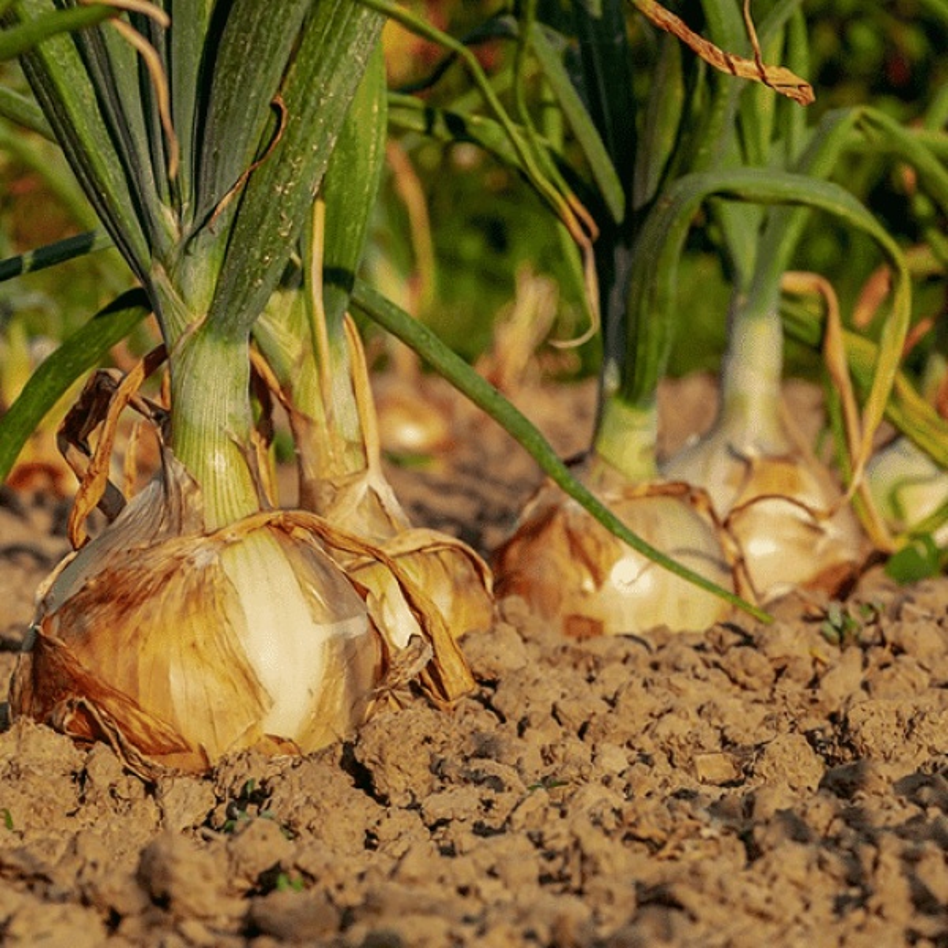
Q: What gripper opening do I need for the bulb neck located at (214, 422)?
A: 2.0 centimetres.
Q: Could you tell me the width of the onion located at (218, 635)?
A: 9.8 centimetres.
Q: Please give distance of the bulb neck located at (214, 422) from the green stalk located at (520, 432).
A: 8.7 centimetres.
